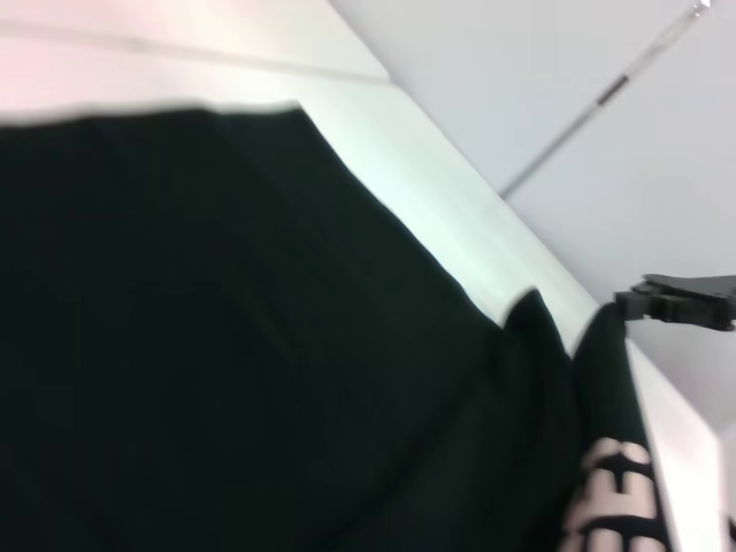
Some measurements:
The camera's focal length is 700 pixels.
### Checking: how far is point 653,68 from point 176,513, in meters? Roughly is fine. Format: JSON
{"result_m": 0.75}

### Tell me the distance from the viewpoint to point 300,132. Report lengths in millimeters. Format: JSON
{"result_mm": 585}

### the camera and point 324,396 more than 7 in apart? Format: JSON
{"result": true}

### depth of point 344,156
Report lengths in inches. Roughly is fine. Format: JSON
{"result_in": 25}

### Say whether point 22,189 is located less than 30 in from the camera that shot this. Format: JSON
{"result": true}

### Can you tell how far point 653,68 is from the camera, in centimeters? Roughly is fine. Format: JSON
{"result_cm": 81}

